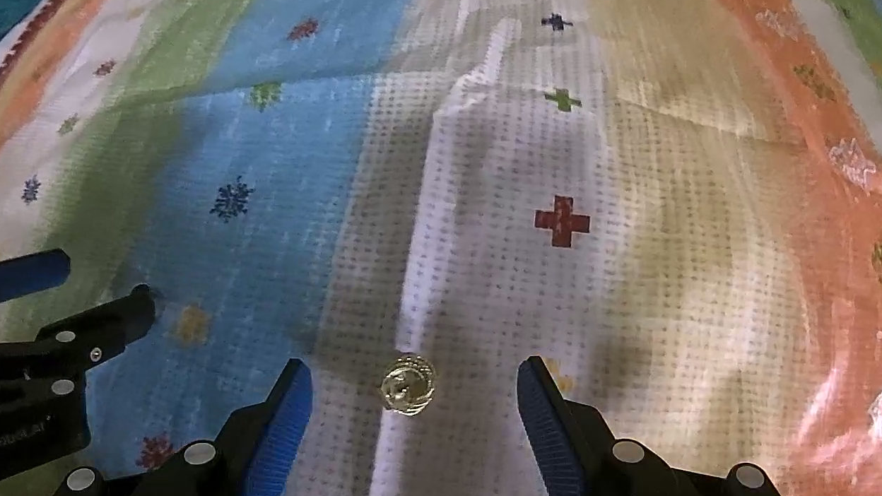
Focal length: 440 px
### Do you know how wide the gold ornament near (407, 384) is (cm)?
1.7 cm, roughly.

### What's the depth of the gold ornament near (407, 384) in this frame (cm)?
It's 13.8 cm away.

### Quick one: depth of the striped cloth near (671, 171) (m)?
About 0.152 m from the camera.

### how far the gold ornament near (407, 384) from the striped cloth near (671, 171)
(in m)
About 0.131 m, straight-line.

